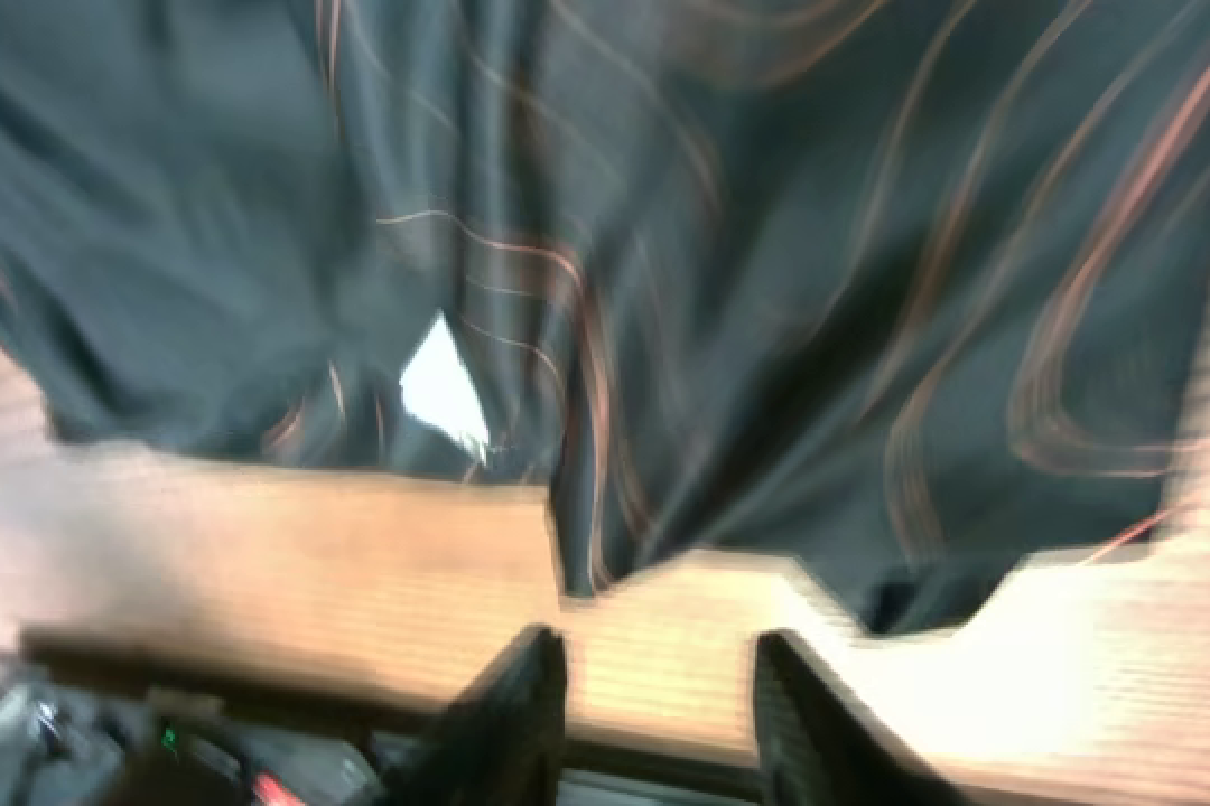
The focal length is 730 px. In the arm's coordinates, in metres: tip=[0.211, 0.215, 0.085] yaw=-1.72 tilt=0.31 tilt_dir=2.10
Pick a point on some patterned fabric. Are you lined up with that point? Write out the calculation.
Patterned fabric: at (801, 236)
Going straight down, the gripper lands at: (753, 337)
Error right in the picture ≈ 0.008 m
Error up in the picture ≈ 0.023 m
Picture right, in the arm's axes = (cos(yaw), sin(yaw)) = (cos(-1.72), sin(-1.72)) = (-0.149, -0.989)
Picture up, in the arm's axes = (-sin(yaw), cos(yaw)) = (0.989, -0.149)
Move = error right × picture right + error up × picture up = 0.008 × (-0.149, -0.989) + 0.023 × (0.989, -0.149) = (0.022, -0.011) m
Goal = tip + move = (0.211, 0.215) + (0.022, -0.011) = (0.233, 0.204) m
Length of the move = √(0.022² + (-0.011)²) = 0.025 m
Lined up (within 0.02 m)? 0.025 ≥ 0.02, so no
